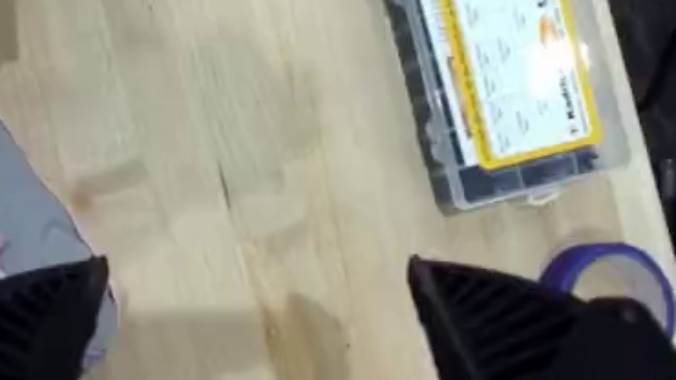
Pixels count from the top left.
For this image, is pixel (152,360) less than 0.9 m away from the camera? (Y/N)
Y.

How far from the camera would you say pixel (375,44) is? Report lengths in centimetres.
45.4 cm.

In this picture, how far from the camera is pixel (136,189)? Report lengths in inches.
15.2 in.

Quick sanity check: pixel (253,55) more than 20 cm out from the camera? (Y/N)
Y.

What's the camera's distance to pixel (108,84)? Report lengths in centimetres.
38.7 cm.

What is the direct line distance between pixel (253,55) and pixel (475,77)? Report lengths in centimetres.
14.0 cm.

